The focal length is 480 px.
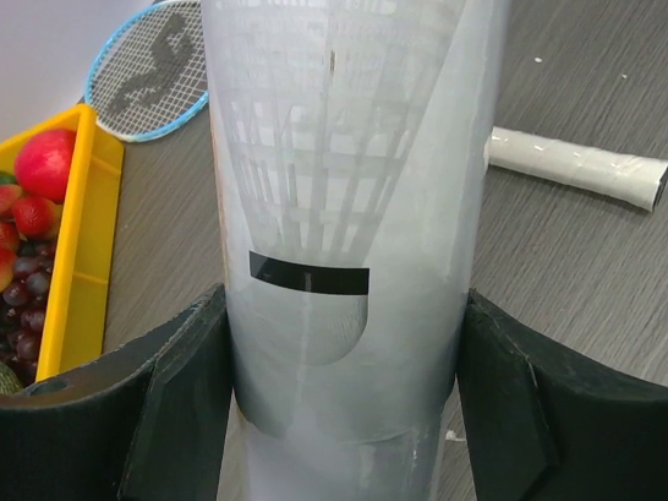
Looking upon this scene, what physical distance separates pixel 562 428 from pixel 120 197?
0.524 m

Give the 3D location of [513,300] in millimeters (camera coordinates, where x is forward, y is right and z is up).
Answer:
(304, 115, -32)

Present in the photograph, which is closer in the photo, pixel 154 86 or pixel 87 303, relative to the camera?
pixel 87 303

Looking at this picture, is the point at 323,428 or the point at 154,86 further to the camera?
the point at 154,86

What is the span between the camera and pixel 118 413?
70 mm

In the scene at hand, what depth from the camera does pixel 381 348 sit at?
0.334 ft

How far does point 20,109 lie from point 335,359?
26.63 inches

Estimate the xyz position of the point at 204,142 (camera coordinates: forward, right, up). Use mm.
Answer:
(487, -130, 109)

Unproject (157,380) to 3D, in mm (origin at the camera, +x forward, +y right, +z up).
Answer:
(84, -30, -22)

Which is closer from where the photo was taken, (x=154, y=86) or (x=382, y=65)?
(x=382, y=65)

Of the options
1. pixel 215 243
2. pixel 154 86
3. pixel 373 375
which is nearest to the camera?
pixel 373 375

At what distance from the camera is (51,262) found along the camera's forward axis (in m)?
0.448

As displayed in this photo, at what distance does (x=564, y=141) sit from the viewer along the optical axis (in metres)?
0.322

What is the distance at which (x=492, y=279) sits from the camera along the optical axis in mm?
315

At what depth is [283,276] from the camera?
3.85 inches

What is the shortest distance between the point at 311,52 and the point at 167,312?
15.48 inches

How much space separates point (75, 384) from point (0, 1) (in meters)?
0.656

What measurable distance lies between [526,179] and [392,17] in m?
0.279

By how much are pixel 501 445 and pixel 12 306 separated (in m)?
0.475

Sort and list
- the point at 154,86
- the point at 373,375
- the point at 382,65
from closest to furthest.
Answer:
1. the point at 382,65
2. the point at 373,375
3. the point at 154,86

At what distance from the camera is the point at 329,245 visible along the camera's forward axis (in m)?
0.092

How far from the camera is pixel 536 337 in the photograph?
9.8 cm

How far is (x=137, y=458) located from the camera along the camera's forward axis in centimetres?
7.6
